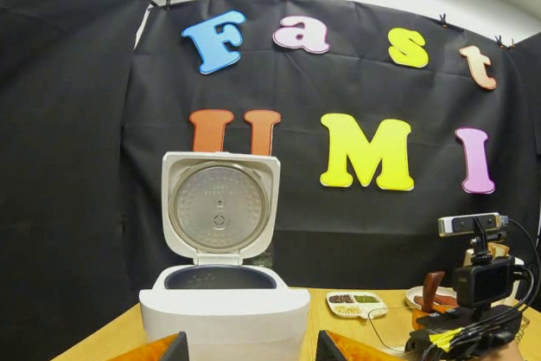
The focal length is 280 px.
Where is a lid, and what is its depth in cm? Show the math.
Pixel: (217, 183)
Edges: (163, 206), (275, 209)
Apparent size = √((275 − 163)² + (209 − 206)²) = 112 px
Physical size ≈ 22.2 cm
Depth = focal length × physical size / apparent size = 280 × 22.2 / 112 = 55.5 cm
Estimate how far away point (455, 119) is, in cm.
80.1
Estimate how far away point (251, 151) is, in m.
0.895
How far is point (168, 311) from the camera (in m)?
0.286
